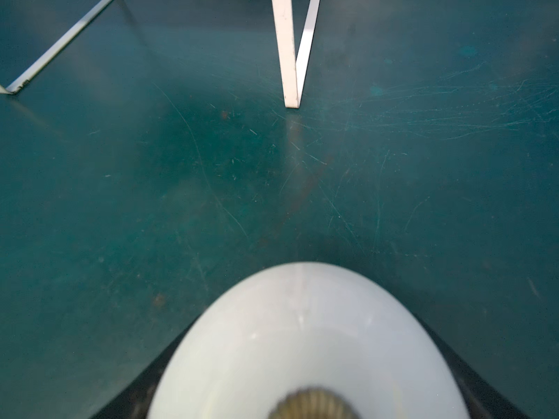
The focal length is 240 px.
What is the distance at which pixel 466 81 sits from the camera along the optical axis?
0.704ft

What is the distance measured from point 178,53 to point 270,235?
0.823 feet

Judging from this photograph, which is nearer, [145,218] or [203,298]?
[203,298]

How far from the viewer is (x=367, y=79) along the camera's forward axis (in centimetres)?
23.1

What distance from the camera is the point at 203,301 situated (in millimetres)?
154

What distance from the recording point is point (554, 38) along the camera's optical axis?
0.231 meters

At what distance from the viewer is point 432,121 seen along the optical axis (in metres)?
0.198

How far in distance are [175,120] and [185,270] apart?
0.460 ft

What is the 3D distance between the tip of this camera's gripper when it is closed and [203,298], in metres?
0.082

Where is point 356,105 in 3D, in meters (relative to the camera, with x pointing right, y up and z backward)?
(0.074, 0.093, -0.216)

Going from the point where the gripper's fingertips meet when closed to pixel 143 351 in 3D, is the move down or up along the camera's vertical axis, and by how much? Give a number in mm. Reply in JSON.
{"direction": "down", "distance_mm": 28}

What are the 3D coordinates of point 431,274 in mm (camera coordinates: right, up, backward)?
(98, -39, -144)

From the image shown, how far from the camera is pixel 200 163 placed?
0.674 feet

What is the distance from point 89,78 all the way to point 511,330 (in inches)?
16.77

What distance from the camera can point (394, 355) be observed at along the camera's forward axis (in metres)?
0.068

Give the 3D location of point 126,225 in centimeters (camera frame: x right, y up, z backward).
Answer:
(-11.2, -1.0, -18.7)

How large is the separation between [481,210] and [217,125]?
0.227m

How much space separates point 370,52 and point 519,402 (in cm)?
29.1

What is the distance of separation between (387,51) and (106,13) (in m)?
0.391

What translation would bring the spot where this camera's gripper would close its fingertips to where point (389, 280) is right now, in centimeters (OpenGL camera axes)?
(6.1, 0.5, -4.9)

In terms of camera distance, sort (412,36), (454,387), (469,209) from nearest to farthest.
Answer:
(454,387)
(469,209)
(412,36)

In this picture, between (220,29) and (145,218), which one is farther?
(220,29)

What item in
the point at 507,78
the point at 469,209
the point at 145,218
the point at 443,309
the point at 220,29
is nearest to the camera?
the point at 443,309

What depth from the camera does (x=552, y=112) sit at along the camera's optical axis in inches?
7.41

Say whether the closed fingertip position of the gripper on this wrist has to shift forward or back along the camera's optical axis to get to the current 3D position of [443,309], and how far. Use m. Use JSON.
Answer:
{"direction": "forward", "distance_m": 0.038}

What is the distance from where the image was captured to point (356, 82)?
0.230 meters

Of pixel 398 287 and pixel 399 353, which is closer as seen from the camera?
pixel 399 353
